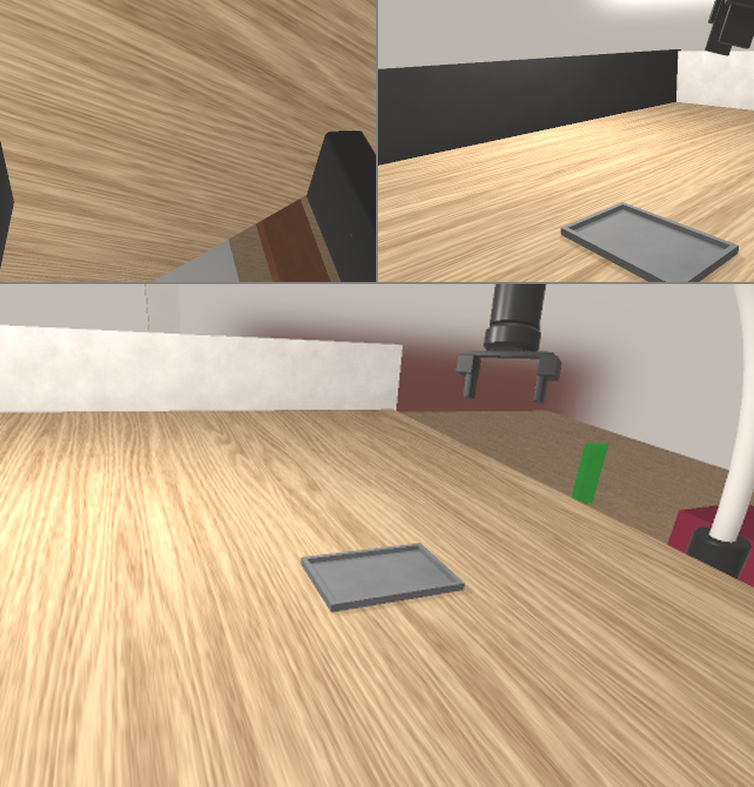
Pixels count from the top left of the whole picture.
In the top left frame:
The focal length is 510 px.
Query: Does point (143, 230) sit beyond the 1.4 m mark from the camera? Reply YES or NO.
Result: NO.
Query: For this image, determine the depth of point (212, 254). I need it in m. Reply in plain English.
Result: Seen from the camera, point (212, 254) lies at a depth of 2.385 m.
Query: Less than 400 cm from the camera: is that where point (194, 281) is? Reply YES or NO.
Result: YES.
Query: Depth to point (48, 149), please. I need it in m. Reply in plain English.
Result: In camera coordinates, point (48, 149) has a depth of 0.533 m.
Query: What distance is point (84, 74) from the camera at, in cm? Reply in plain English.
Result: Looking through the camera, point (84, 74) is about 44.9 cm away.
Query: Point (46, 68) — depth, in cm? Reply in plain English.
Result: The distance from the camera to point (46, 68) is 43.3 cm.
